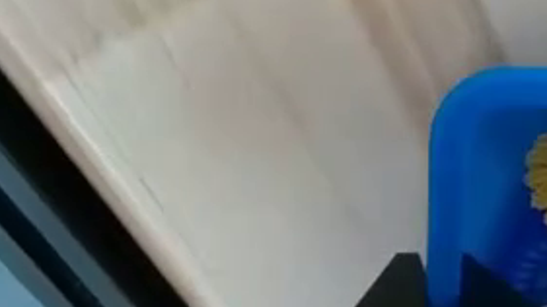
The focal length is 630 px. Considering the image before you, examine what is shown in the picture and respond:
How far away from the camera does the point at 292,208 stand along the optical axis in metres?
0.151

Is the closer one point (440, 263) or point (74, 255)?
point (440, 263)

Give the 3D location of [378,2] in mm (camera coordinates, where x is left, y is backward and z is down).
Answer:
(-22, -131, -31)

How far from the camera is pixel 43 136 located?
15.2cm

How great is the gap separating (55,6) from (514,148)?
0.099 meters

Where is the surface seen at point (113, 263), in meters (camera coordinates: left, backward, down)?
(0.038, -0.160, 0.027)

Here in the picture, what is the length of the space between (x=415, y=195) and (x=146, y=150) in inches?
2.45

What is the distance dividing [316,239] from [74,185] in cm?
5.7

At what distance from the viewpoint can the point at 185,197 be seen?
6.03 inches

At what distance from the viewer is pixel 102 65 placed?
0.469ft

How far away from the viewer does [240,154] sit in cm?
14.7

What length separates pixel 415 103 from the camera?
0.453 feet

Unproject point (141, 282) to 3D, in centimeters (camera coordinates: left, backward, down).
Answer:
(3.2, -16.3, 3.2)

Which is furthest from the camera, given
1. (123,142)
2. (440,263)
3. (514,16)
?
(123,142)

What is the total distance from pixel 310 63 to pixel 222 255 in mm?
53

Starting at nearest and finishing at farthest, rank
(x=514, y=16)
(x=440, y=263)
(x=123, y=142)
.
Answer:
(x=440, y=263)
(x=514, y=16)
(x=123, y=142)

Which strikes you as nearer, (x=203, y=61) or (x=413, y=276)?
(x=413, y=276)

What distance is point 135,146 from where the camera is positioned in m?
0.149

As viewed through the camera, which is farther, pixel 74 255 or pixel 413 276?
pixel 74 255

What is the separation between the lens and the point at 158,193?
0.504ft

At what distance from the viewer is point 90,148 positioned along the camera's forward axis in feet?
0.495

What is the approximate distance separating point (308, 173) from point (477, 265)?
0.059m

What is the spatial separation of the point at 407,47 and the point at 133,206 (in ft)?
0.242
